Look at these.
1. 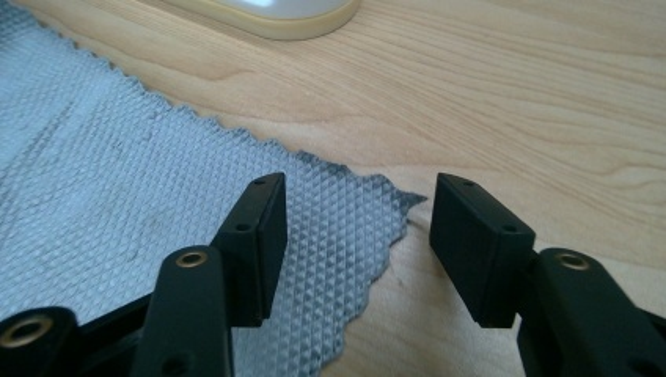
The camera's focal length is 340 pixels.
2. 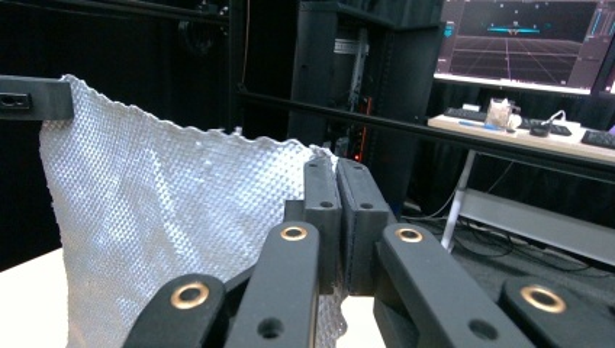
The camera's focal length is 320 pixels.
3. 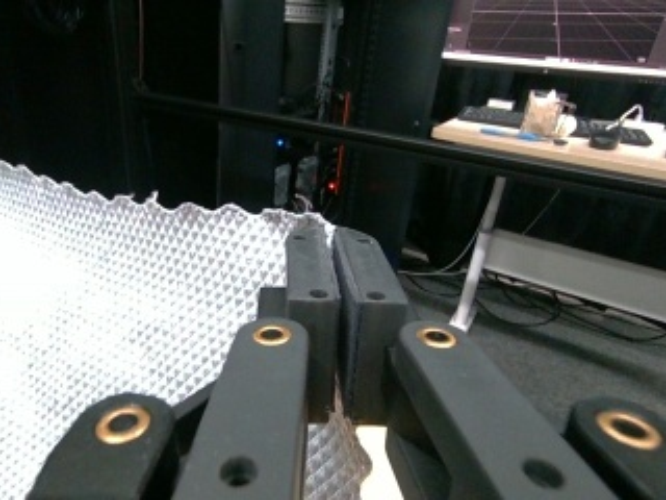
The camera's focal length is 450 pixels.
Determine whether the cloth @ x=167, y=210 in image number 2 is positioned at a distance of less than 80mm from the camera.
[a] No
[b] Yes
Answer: [a]
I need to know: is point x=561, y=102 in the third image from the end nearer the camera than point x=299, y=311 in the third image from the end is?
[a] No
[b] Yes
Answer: [a]
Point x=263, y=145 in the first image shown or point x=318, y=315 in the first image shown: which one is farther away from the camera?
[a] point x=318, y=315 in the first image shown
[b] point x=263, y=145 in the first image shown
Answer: [b]
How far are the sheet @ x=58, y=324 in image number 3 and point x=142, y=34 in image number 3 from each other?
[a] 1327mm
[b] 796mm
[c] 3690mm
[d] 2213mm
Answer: [a]
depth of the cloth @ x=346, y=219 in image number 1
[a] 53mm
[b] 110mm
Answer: [b]
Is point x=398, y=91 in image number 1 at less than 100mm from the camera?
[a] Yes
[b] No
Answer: [b]
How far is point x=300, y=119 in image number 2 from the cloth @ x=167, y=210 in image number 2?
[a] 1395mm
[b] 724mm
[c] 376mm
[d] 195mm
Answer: [a]
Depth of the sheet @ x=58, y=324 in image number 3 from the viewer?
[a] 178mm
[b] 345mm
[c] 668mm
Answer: [a]
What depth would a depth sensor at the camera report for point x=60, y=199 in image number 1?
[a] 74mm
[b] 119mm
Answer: [b]
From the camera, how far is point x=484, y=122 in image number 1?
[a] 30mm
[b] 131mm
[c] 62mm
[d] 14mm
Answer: [b]
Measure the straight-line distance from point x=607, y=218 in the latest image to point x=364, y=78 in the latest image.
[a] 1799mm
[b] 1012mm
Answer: [b]
